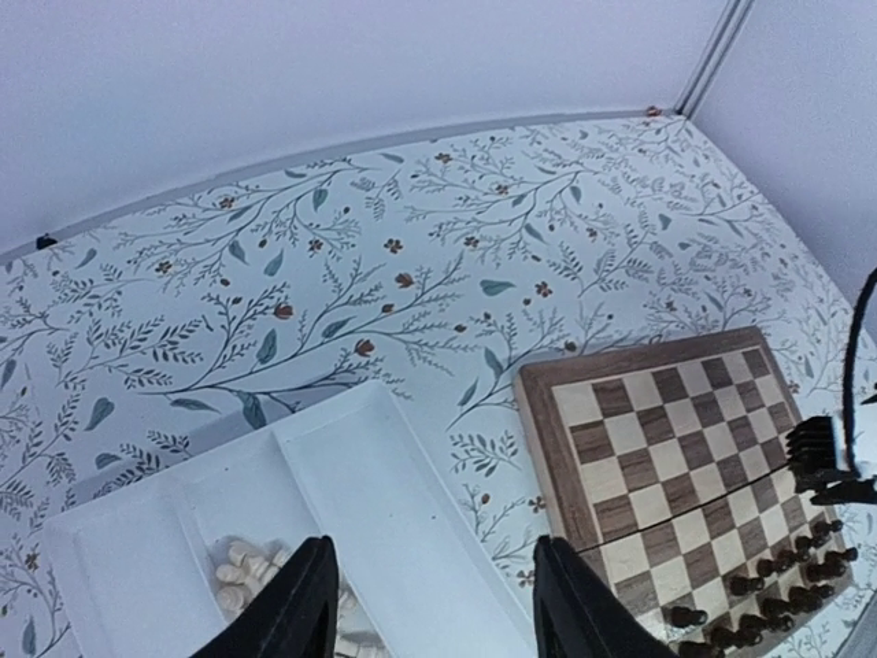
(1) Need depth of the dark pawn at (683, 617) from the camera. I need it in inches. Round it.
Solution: Roughly 10 in
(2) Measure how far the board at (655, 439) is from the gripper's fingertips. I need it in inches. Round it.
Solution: Roughly 11 in
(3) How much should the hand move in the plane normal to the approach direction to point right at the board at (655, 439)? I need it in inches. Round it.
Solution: 7 in right / 5 in down
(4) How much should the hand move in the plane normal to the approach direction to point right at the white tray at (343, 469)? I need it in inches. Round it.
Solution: 2 in left / 5 in down
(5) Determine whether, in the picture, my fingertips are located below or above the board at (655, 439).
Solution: Below
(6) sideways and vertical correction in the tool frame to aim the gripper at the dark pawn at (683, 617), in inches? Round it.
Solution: 7 in right / 8 in down
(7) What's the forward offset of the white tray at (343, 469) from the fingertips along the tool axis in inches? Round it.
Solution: Roughly 7 in
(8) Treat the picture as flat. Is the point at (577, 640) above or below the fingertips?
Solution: Below
